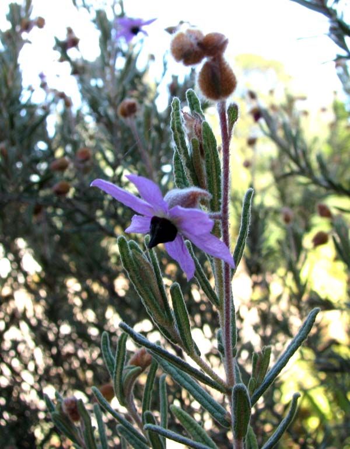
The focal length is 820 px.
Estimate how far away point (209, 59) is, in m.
0.146
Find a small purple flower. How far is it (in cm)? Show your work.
Position in the image: (168, 221)
Opposite edges: (95, 179), (234, 265)
Span in pixels = √((234 - 95)² + (265 - 179)²) = 163 px
True span ≈ 2.8 cm
Distance = focal length · true span / span in pixels = 820 · 2.8 / 163 = 14.1 cm
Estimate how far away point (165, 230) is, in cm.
14.1
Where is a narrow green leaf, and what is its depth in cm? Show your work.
Position in the image: (171, 358)
Opposite edges: (119, 324), (225, 391)
Span in pixels = √((225 - 119)² + (391 - 324)²) = 125 px
True span ≈ 2.2 cm
Distance = focal length · true span / span in pixels = 820 · 2.2 / 125 = 14.4 cm
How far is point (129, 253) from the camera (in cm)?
14.1
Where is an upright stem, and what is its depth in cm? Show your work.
Position in the image: (224, 226)
Opposite edges: (222, 103), (229, 385)
Span in pixels = √((229 - 222)² + (385 - 103)²) = 282 px
True span ≈ 4.9 cm
Distance = focal length · true span / span in pixels = 820 · 4.9 / 282 = 14.2 cm
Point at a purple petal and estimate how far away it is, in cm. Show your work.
Position in the image: (125, 197)
Opposite edges: (93, 180), (154, 213)
Span in pixels = √((154 - 93)² + (213 - 180)²) = 69 px
True span ≈ 1.2 cm
Distance = focal length · true span / span in pixels = 820 · 1.2 / 69 = 14.3 cm
